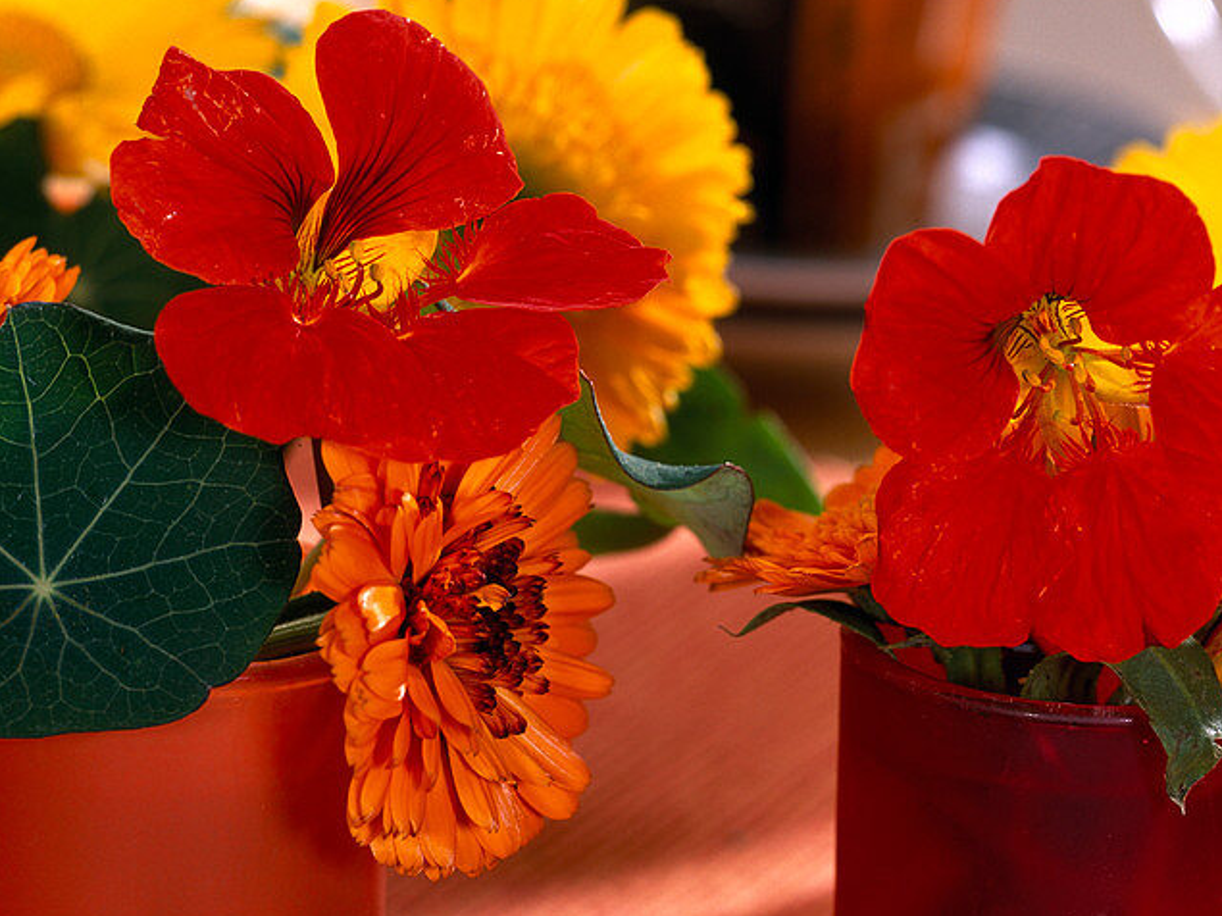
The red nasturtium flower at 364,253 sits 0.472 m from the camera.
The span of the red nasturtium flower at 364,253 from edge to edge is 0.058 m.
